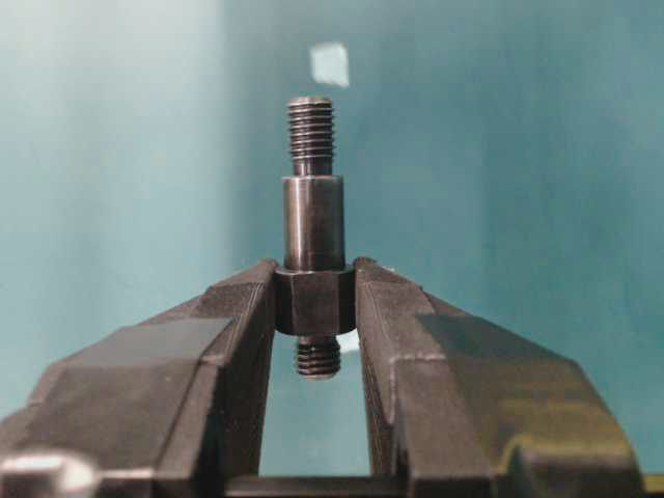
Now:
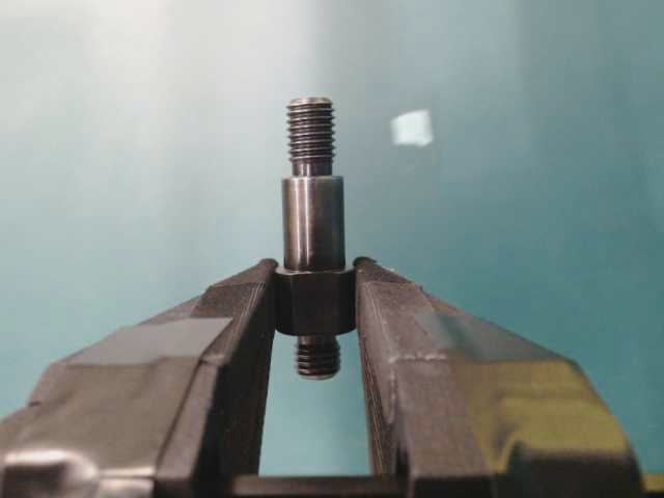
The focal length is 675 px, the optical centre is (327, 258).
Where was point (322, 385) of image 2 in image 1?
hidden
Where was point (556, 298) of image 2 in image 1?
[456, 268]
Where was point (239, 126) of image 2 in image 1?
[145, 57]
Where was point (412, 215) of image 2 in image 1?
hidden
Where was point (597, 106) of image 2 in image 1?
[520, 71]
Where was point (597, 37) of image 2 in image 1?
out of view
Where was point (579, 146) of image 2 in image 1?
[497, 114]
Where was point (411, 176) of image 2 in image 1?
hidden
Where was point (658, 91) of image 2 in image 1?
[582, 61]
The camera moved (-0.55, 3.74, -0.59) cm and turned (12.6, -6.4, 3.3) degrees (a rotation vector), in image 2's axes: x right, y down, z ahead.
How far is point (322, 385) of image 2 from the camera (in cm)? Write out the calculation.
Match in image 1: hidden, so can't triangulate
Estimated depth ≈ 23.2 cm
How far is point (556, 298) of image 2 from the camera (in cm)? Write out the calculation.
Match in image 1: (456, 268)
Lens distortion: small
Without the rotation = (456, 268) rotated by (-12.6, 6.4, -3.3) degrees = (546, 412)
Shift in y = 412 - 298 = 114 px
Pixels from centre = 412 - 258 = 154 px
Depth = (focal length × move down - pixels from centre × move ahead) / shift = (675 × 3.74 - 154 × (-0.59)) / 114 = (2524.5 - (-90.86)) / 114 = 2615.36 / 114 = 22.9 cm
